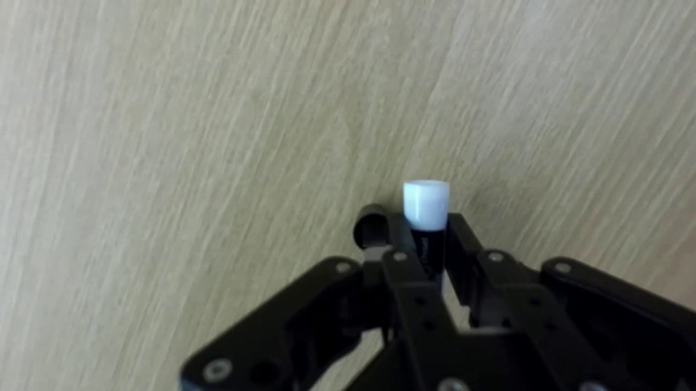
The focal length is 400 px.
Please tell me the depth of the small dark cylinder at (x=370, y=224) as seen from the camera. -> Approx. 18.1 centimetres.
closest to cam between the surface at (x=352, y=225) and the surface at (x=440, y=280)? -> The surface at (x=440, y=280).
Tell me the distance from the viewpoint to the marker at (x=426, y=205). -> Approx. 15.9 centimetres.
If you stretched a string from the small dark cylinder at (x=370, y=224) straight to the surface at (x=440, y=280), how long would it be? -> Approx. 3.9 centimetres.
